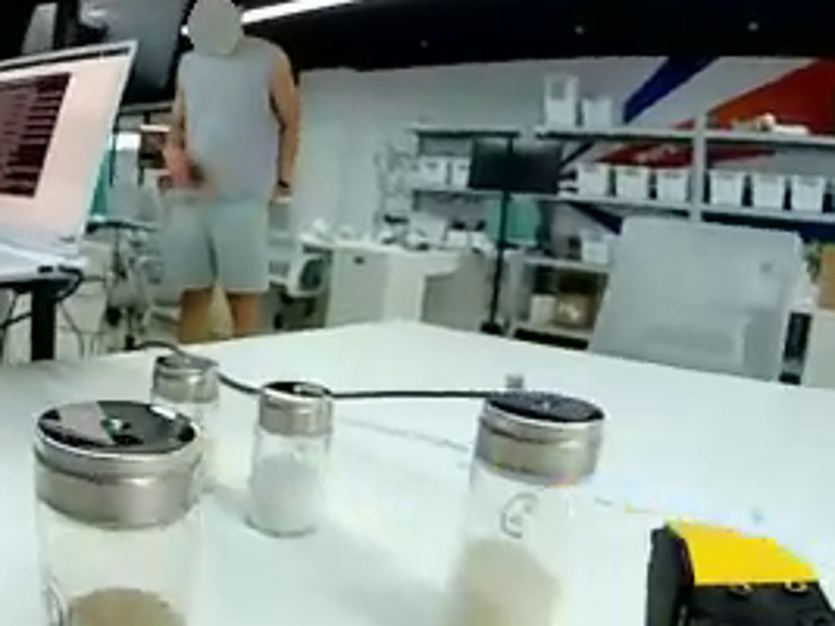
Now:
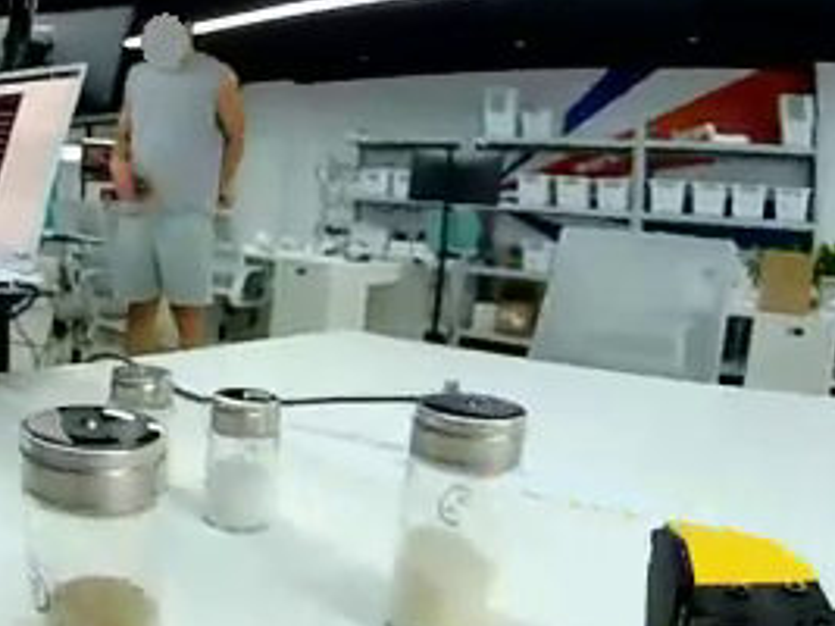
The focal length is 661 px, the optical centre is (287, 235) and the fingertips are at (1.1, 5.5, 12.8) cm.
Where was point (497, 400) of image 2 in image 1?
[573, 401]
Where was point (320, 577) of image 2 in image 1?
[369, 587]
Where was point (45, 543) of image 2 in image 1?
[60, 555]
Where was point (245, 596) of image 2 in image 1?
[288, 606]
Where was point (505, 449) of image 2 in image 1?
[580, 456]
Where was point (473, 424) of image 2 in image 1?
[548, 427]
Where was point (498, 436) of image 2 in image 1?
[574, 441]
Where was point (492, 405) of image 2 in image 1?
[568, 407]
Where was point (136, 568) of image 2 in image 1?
[161, 581]
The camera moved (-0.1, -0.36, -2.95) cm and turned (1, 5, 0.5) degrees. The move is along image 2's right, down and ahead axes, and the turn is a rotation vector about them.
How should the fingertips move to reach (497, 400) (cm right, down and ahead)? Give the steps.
Match in image 1: (573, 401)
Lens distortion: too large to triangulate
Depth by eye ≈ 30.7 cm
Right of the camera ≈ 10.4 cm
Down from the camera ≈ 8.2 cm
From the fingertips = (right, down, depth) - fingertips = (10.4, 8.2, 30.7) - (1.1, 5.5, 12.8) = (9.3, 2.7, 17.9) cm
Is that point where the fingertips would close? no
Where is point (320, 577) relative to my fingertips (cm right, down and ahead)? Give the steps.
Match in image 1: (369, 587)
Lens distortion: too large to triangulate
Depth by eye ≈ 34.8 cm
Right of the camera ≈ 1.9 cm
Down from the camera ≈ 19.9 cm
From the fingertips = (right, down, depth) - fingertips = (1.9, 19.9, 34.8) - (1.1, 5.5, 12.8) = (0.8, 14.4, 22.0) cm
Is that point where the fingertips would close? no
